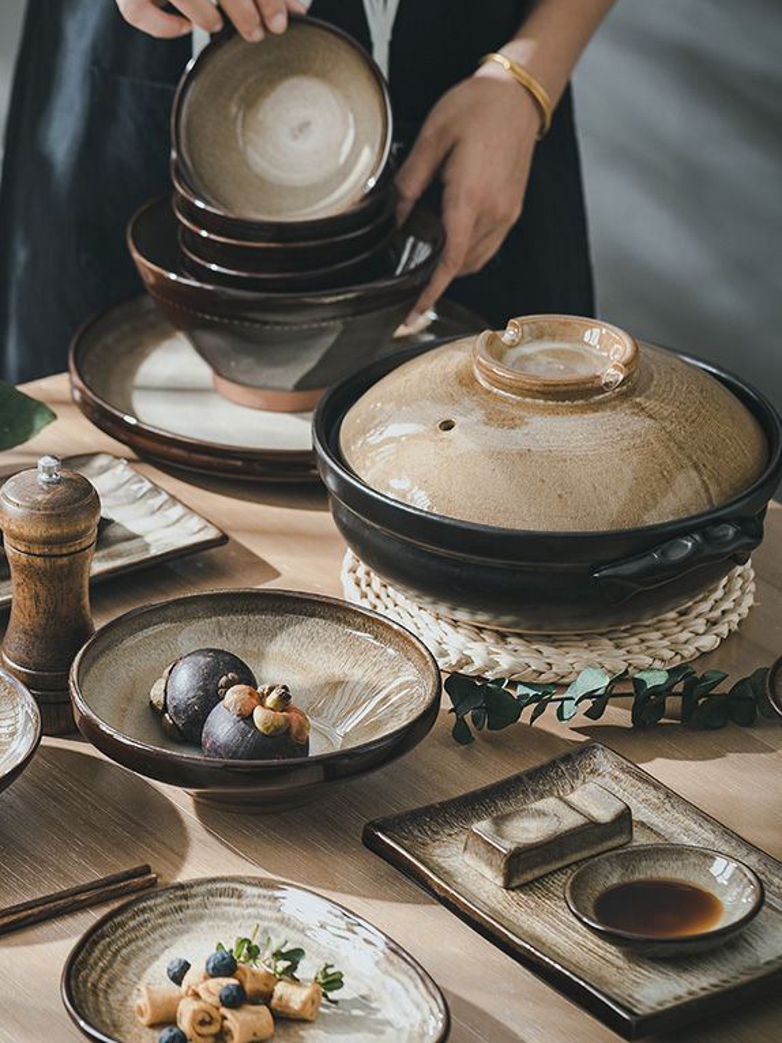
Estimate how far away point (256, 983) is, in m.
1.465
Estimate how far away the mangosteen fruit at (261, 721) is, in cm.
158.0
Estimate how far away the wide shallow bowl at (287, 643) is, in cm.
165.1
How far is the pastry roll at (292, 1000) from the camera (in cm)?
146.2
